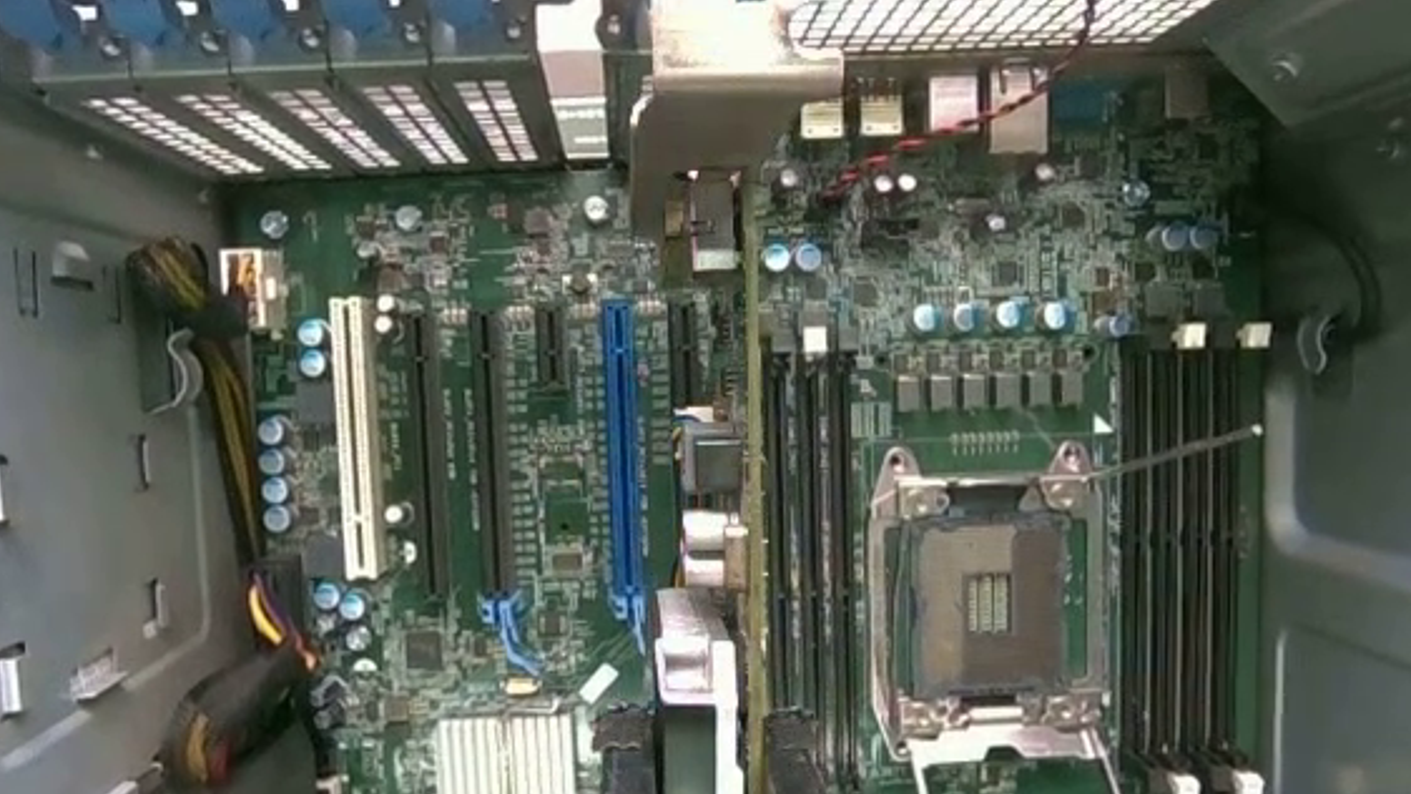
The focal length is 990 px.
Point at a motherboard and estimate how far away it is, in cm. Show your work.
Location: (510, 395)
Edge pixels: (261, 470), (1257, 487)
Apparent size = √((1257 - 261)² + (487 - 470)²) = 996 px
Actual size ≈ 31.9 cm
Depth = focal length · actual size / apparent size = 990 · 31.9 / 996 = 31.7 cm
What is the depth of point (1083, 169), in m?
0.31
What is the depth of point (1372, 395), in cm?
27.7
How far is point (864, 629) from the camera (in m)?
0.32
